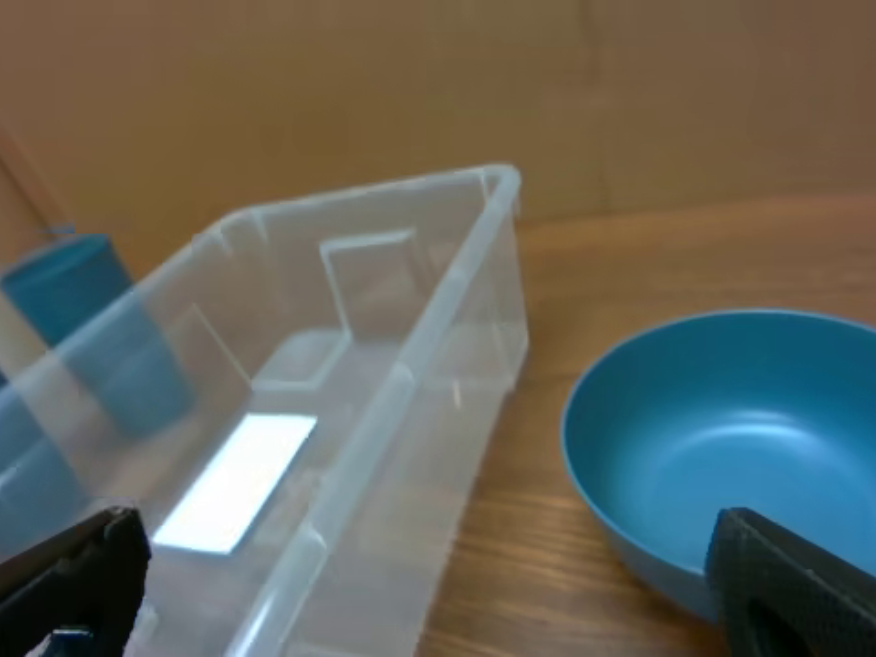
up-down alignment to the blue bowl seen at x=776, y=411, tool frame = down: 10.7cm
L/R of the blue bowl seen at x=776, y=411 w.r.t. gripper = right
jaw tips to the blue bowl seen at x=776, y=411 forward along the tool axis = 20.6cm
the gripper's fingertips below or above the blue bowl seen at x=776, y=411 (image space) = below
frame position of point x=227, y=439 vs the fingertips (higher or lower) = higher
